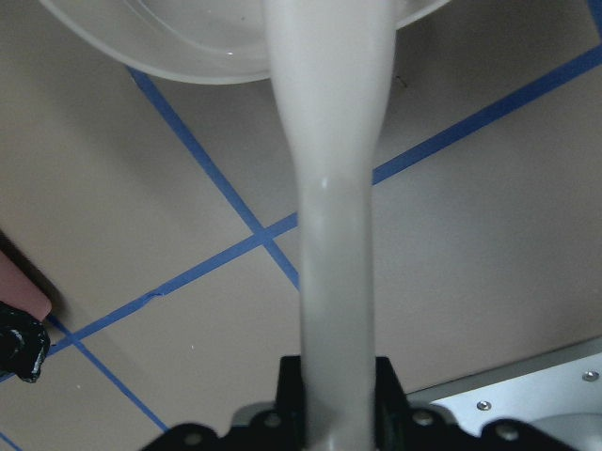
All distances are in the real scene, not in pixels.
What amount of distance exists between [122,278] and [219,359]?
0.369ft

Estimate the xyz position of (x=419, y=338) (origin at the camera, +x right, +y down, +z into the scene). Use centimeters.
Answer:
(8.8, 9.1, 34.2)

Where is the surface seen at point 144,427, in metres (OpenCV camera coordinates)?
(-0.176, 0.223, 0.470)

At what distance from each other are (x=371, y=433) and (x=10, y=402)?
53.6cm

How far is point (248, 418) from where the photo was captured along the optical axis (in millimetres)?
114

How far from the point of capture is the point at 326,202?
127mm

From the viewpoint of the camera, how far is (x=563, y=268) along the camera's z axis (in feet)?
0.952

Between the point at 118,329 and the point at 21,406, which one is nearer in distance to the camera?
the point at 118,329

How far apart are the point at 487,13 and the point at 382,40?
0.140m

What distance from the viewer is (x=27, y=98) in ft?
1.012

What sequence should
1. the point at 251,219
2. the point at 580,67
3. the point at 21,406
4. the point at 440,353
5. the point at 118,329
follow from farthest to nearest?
the point at 21,406 > the point at 118,329 > the point at 440,353 > the point at 251,219 > the point at 580,67

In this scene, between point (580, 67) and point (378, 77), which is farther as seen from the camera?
point (580, 67)

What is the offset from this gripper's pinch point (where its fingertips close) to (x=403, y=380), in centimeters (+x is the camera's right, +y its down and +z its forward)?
(7.1, 7.3, 20.6)

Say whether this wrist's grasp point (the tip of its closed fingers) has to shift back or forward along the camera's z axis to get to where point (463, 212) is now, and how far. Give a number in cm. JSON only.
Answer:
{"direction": "forward", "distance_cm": 12.6}

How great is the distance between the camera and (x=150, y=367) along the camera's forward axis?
421 millimetres

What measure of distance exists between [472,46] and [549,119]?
0.062 m

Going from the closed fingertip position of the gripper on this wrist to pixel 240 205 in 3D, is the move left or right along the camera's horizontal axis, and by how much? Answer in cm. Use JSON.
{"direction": "left", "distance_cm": 5.9}

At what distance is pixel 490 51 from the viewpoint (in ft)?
0.782

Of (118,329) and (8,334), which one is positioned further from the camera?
(118,329)

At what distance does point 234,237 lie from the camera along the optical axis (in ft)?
1.083

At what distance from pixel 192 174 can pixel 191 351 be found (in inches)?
7.01

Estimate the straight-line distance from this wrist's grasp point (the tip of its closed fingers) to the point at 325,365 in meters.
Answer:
0.036

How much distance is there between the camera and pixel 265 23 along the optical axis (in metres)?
0.132

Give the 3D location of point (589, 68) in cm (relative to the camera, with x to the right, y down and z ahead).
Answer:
(15.2, -8.3, 23.3)

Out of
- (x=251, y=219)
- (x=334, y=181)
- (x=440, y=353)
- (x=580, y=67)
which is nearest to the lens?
(x=334, y=181)

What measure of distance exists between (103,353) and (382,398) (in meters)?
0.376

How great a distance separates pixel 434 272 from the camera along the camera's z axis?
0.311 m
